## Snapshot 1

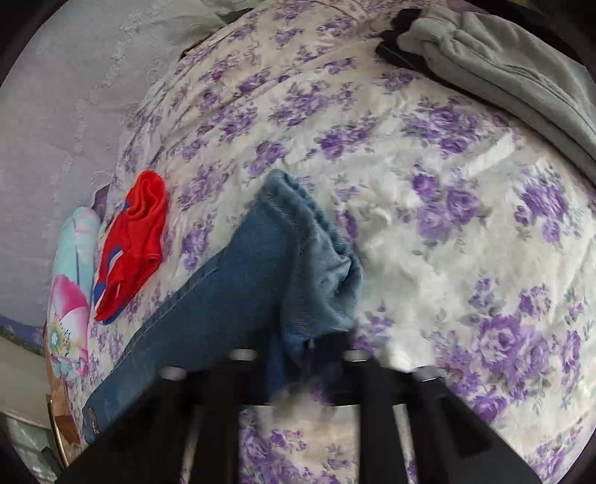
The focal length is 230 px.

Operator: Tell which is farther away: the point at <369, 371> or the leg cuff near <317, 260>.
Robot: The leg cuff near <317, 260>
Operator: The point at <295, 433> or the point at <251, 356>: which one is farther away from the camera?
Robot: The point at <295, 433>
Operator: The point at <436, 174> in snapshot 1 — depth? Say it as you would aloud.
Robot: Eleven centimetres
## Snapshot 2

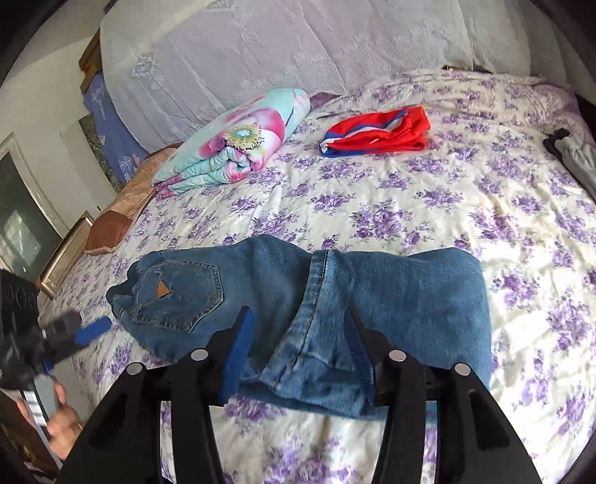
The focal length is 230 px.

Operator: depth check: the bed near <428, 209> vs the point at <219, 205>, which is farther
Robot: The point at <219, 205>
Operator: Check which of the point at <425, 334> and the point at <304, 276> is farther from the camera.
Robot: The point at <304, 276>
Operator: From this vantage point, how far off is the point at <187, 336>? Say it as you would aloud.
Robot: Twenty-two centimetres
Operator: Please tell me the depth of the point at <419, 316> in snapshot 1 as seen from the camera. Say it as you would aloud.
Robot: Ten centimetres
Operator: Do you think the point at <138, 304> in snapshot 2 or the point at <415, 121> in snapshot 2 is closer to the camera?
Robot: The point at <138, 304> in snapshot 2
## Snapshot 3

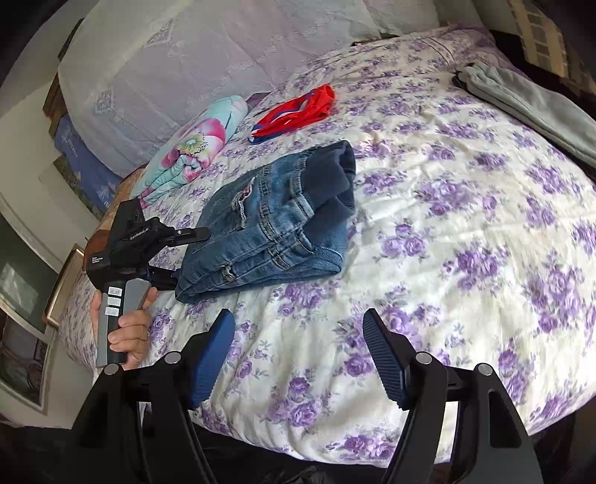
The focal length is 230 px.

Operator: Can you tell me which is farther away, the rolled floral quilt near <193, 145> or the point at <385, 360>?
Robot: The rolled floral quilt near <193, 145>
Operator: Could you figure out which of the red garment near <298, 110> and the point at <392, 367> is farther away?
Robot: The red garment near <298, 110>
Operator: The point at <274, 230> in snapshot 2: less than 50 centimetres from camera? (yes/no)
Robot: Yes
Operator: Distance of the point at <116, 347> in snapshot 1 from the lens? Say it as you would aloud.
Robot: Twenty-four centimetres
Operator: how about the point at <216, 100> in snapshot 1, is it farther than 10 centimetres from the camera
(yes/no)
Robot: Yes
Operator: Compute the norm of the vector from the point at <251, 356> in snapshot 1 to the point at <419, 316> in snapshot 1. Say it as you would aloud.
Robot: Eight centimetres
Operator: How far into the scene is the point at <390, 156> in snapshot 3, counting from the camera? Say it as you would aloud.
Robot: Twenty-nine centimetres
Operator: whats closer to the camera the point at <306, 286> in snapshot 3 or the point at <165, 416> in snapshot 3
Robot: The point at <165, 416> in snapshot 3
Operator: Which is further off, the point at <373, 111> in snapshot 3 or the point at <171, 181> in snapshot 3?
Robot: The point at <171, 181> in snapshot 3
